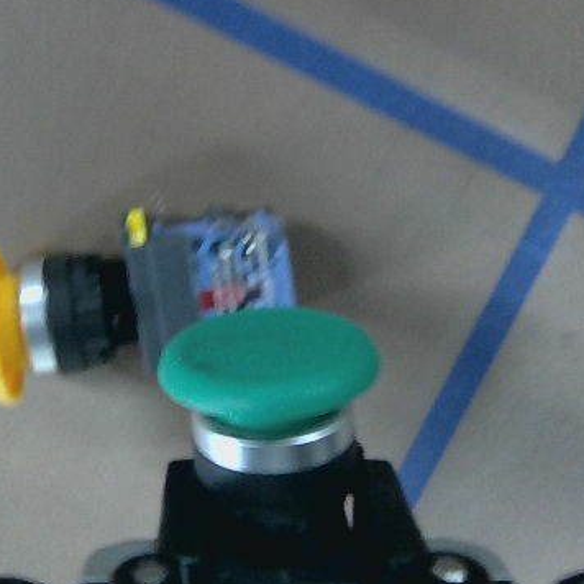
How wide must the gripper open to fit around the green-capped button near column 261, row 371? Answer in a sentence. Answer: To grasp the green-capped button near column 261, row 371, the gripper must open about 0.040 m.
